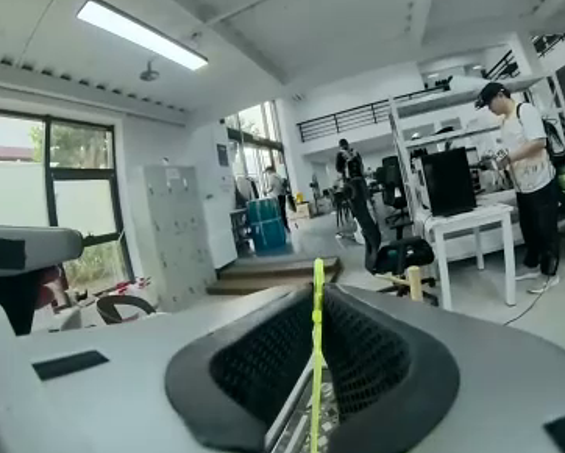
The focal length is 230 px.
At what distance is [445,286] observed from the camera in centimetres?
143.5

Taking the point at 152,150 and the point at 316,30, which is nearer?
the point at 316,30

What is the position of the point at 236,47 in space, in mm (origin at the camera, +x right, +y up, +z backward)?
(-512, 1689, -1880)

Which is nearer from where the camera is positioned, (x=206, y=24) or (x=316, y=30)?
(x=206, y=24)

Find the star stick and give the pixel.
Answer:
[316,394]

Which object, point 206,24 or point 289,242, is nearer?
point 206,24

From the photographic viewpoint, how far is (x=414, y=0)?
1405 millimetres

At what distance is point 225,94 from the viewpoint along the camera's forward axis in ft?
10.549

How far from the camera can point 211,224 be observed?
3.591m

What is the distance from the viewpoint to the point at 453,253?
2044 millimetres

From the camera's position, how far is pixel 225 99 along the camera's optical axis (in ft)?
10.895

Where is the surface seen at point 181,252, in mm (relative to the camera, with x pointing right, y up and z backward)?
(-1311, -360, -3096)

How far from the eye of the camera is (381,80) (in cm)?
447.1

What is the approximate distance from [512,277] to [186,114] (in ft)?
15.261

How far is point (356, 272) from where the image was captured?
282.9 centimetres

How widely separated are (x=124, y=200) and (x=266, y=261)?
7.037 feet

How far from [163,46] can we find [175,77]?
1.194 metres

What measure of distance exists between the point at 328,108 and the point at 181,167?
374.9 centimetres
